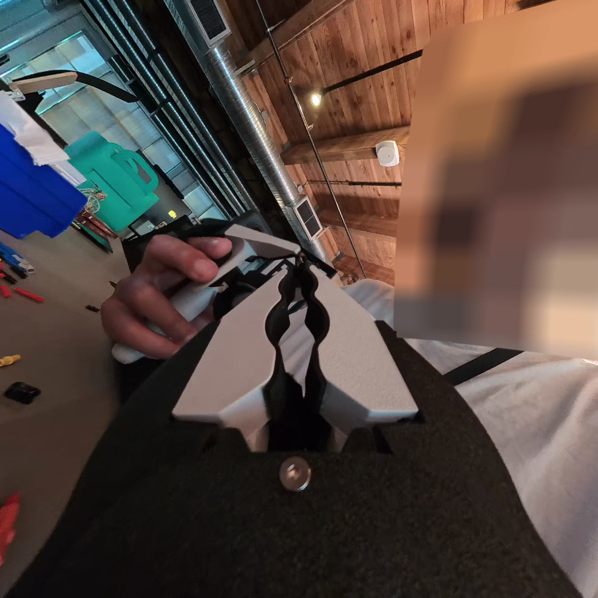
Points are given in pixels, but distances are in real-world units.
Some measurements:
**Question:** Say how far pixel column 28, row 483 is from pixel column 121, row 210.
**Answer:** approx 1304 mm

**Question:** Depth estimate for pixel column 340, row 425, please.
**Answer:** Somewhere near 70 mm.

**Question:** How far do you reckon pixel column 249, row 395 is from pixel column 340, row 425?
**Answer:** About 27 mm.

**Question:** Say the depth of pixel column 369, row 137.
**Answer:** Somewhere near 2983 mm.

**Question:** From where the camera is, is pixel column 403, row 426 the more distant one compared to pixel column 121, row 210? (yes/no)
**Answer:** no

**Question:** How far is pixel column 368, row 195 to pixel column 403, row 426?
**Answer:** 4215 mm

